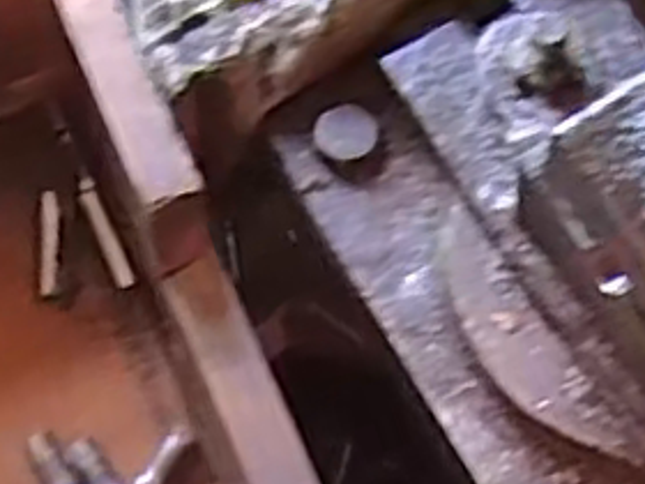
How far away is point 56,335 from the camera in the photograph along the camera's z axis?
42.1 centimetres

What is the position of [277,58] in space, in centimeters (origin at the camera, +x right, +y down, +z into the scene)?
(-1.4, -5.7, 40.3)

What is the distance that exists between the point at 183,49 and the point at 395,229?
89mm

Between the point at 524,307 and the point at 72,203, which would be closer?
the point at 524,307

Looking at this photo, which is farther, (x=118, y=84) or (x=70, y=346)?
(x=70, y=346)

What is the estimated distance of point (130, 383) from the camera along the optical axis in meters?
0.416

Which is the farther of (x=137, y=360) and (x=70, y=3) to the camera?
(x=137, y=360)

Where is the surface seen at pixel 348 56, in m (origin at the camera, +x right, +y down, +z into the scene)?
(0.008, -0.057, 0.401)

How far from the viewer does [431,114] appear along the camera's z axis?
393 mm

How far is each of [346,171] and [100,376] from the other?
0.335 ft

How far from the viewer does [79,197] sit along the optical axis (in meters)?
0.427

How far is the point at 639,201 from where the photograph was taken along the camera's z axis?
30.3 cm

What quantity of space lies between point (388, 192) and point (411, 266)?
2.5 centimetres

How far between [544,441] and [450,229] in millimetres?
67

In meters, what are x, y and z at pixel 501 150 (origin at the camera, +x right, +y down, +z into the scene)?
(0.052, -0.027, 0.383)

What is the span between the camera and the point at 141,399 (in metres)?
0.414

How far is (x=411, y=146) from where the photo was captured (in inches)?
16.02

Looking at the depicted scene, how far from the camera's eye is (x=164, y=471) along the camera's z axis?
39.7 centimetres

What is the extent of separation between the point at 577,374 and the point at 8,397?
176 mm

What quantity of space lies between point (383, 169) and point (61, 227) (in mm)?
107

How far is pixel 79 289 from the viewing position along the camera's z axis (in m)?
0.425
